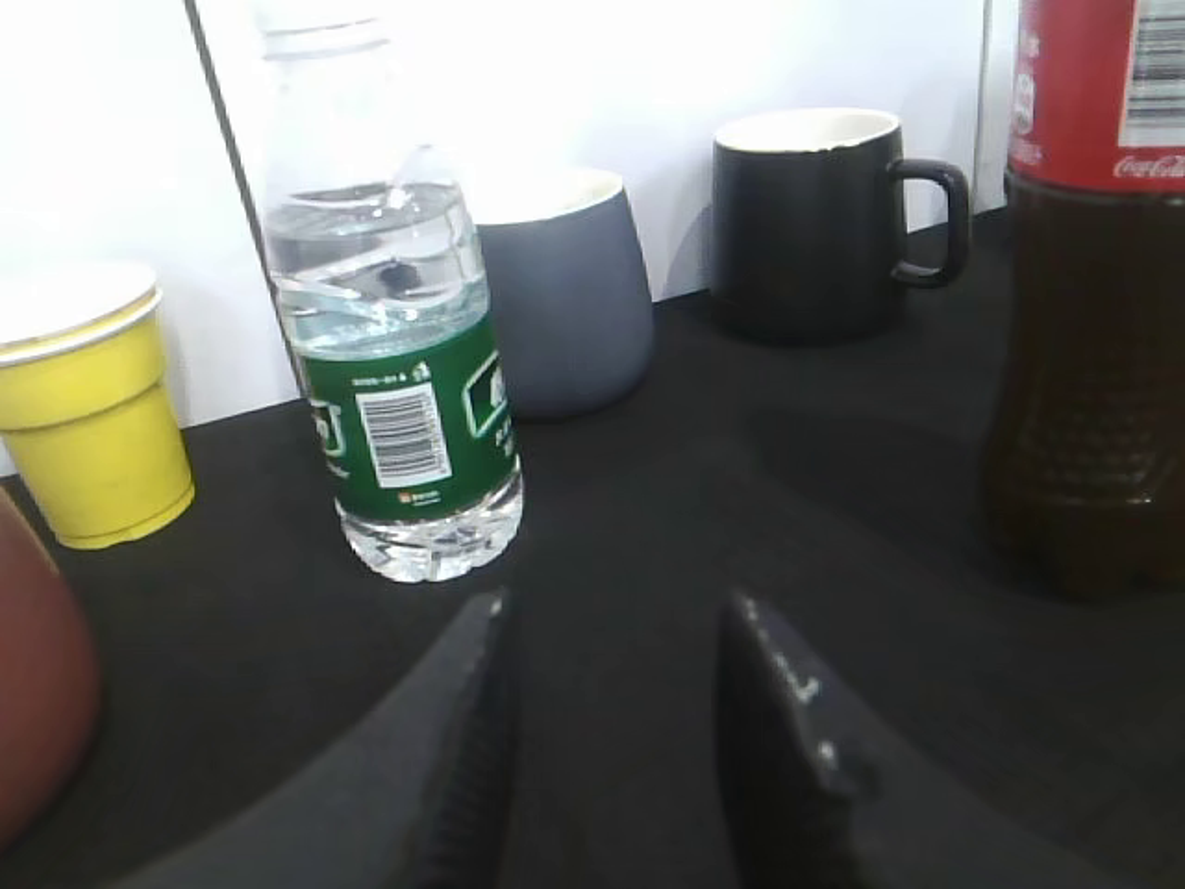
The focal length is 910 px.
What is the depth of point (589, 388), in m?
0.359
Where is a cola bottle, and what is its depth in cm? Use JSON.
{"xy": [1084, 454], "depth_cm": 22.6}
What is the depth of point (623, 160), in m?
0.441
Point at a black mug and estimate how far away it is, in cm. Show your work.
Pixel: (811, 269)
Edges: (713, 225), (969, 225)
Size in the image = 969 - 713 = 256 px
Real size ≈ 10.7 cm
Depth = focal length · real size / size in the image = 910 · 10.7 / 256 = 38.0 cm
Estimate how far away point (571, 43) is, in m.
0.411
